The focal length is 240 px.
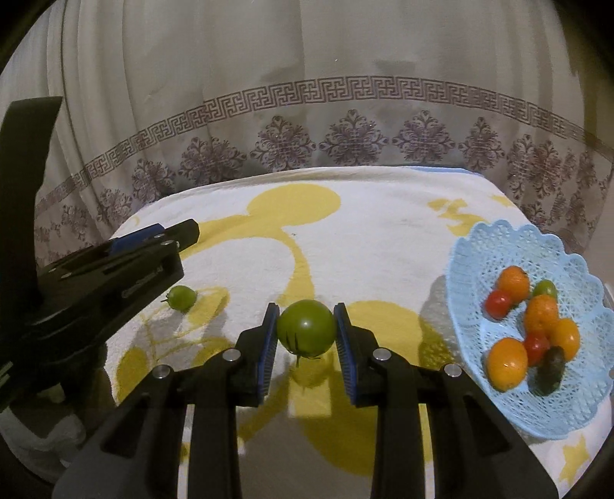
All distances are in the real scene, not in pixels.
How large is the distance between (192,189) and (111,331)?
0.461m

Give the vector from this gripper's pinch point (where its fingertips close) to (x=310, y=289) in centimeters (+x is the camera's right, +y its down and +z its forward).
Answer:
(0.5, 0.1, 10.6)

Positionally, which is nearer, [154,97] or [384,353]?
[384,353]

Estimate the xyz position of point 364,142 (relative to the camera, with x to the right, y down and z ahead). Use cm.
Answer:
(12.5, -22.8, 44.2)

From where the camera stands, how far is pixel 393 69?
328 mm

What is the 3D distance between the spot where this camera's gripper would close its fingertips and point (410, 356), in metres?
0.101

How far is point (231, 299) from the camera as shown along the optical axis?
23.9 centimetres

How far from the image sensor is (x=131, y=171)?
46.5cm

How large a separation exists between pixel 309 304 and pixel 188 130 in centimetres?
52.1

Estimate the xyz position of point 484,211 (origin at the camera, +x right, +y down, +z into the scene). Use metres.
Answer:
(0.257, -0.057, 0.260)

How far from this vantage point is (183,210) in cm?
39.5

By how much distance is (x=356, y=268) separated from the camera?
9.59 inches

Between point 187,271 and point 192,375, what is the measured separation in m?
0.240

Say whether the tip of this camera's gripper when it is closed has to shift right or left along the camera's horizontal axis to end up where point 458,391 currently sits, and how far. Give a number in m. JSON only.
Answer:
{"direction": "right", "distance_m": 0.046}

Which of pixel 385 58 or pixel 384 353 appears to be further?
pixel 385 58

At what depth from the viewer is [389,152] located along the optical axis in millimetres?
457

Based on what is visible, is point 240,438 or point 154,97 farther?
point 154,97

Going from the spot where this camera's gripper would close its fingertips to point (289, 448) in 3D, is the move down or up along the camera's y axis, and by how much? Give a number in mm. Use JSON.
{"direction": "down", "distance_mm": 103}

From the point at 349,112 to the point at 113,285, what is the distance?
46.5 centimetres

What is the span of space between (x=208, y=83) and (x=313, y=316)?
0.486m

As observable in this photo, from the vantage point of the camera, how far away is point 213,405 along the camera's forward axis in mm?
52

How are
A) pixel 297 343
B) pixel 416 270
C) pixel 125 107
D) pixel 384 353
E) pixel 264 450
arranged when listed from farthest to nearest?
pixel 125 107 → pixel 416 270 → pixel 264 450 → pixel 297 343 → pixel 384 353

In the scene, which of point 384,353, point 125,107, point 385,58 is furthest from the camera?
point 125,107

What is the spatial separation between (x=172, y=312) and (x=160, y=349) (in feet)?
0.158

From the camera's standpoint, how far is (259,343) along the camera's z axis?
8.5cm

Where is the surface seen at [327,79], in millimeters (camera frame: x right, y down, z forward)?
(44, -324, 356)

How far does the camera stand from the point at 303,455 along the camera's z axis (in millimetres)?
119
